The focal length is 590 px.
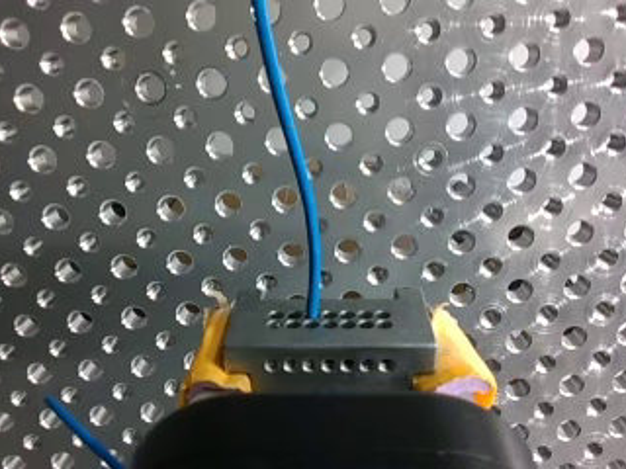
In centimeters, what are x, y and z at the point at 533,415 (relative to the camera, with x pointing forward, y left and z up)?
(22.5, -8.5, -7.0)

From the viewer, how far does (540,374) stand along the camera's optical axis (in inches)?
8.67

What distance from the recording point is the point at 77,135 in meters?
0.198

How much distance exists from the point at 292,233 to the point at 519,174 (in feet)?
0.263

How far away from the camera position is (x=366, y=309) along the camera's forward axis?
12.4cm

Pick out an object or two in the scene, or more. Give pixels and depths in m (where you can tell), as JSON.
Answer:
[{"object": "thin blue cable", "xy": [306, 196]}, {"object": "grey connector", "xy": [331, 337], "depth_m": 0.115}]

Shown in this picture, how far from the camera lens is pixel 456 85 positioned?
0.627 feet

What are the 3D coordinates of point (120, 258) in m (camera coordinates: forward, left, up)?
(0.212, 0.069, -0.009)

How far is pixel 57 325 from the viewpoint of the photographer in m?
0.218

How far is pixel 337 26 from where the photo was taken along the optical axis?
0.187 meters

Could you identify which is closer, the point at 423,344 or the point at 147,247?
the point at 423,344

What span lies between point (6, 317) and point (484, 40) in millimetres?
192

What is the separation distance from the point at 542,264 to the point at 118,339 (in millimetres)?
158

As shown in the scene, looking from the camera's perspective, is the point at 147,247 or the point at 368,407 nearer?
the point at 368,407

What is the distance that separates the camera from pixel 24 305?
8.50 inches

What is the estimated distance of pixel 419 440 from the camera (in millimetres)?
75

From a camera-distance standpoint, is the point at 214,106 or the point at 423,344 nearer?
the point at 423,344

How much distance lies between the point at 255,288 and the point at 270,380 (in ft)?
0.320
